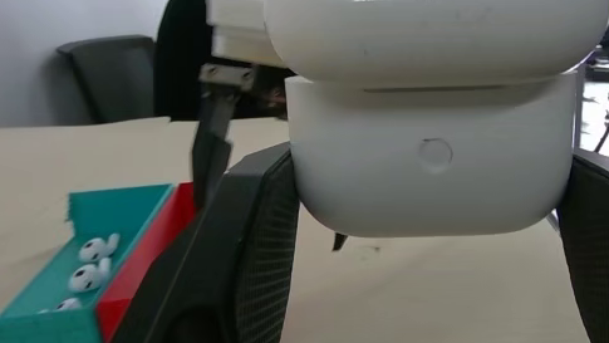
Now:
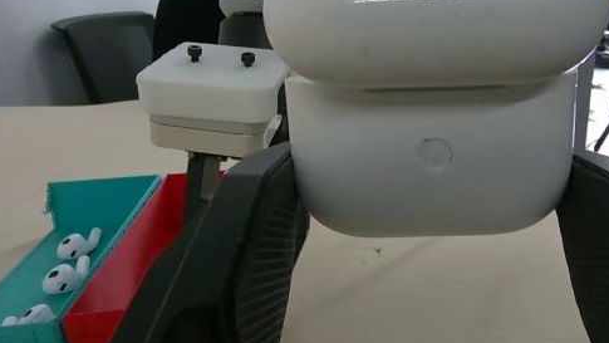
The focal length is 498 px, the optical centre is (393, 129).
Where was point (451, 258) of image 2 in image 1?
[446, 253]
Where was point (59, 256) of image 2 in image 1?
[81, 259]
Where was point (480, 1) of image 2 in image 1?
moved
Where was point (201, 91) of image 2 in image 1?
moved
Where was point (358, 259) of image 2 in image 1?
[360, 256]
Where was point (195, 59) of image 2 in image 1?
moved
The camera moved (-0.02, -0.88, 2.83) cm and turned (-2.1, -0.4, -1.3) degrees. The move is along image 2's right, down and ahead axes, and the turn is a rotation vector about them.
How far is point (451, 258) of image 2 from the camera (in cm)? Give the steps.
Same point in image 1: (446, 253)
Lens distortion: small
Corrected for the turn = (446, 253) rotated by (2.1, 0.4, 1.3) degrees = (446, 235)
Disparity in y = 235 - 258 = -23 px
Pixels from centre = 235 - 129 = 106 px
Depth = (focal length · move down - pixels from centre · move ahead) / disparity = (498 · (-0.88) - 106 · 2.83) / (-23) = (-438.24 - 299.98) / (-23) = -738.22 / (-23) = 32.1 cm
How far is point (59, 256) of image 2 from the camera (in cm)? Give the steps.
Same point in image 1: (81, 259)
Lens distortion: small
Corrected for the turn = (81, 259) rotated by (2.1, 0.4, 1.3) degrees = (86, 232)
Disparity in x = 86 - 59 = 27 px
Pixels from centre = 86 - 393 = -307 px
Depth = (focal length · move right - pixels from centre · move ahead) / disparity = (498 · (-0.02) - (-307) · 2.83) / 27 = (-9.96 - (-868.81)) / 27 = 858.85 / 27 = 31.8 cm
